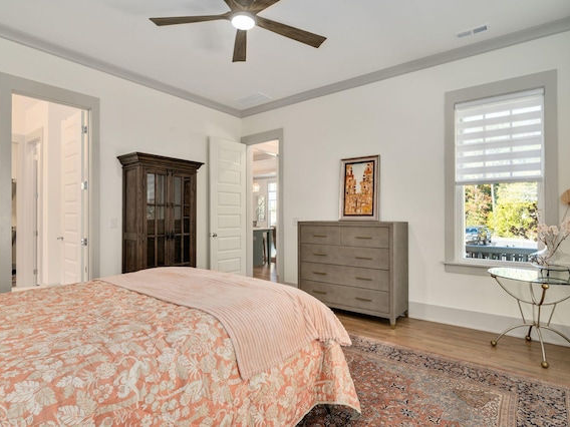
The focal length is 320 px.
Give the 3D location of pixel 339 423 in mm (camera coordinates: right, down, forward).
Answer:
(301, 1159, 1787)

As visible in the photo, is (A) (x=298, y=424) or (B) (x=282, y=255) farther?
(B) (x=282, y=255)

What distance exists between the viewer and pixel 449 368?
2.43m

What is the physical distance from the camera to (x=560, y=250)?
2.88 metres

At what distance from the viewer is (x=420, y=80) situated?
3669 mm

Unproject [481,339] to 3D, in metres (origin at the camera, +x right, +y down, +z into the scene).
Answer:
(1.84, 1.18, 3.05)

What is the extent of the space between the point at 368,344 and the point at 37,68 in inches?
162

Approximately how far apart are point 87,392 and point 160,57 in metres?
3.50

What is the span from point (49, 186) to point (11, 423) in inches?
173

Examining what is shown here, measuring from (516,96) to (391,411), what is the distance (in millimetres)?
3075

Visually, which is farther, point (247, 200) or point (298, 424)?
point (247, 200)

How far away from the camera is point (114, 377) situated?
3.39ft

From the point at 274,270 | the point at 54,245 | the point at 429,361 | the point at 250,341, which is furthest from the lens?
the point at 274,270

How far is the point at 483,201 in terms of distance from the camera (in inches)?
134

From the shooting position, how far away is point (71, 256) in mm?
3788

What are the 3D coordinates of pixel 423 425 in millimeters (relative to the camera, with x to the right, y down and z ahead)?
(760, 1161, 1777)

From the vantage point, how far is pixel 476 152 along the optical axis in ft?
11.1

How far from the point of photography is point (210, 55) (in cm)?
349

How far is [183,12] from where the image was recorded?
2786mm

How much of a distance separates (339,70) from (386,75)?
563mm

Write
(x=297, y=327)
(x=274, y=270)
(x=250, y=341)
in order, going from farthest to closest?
(x=274, y=270)
(x=297, y=327)
(x=250, y=341)

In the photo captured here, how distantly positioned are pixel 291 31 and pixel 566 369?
3.32 metres

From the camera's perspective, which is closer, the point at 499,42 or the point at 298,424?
the point at 298,424
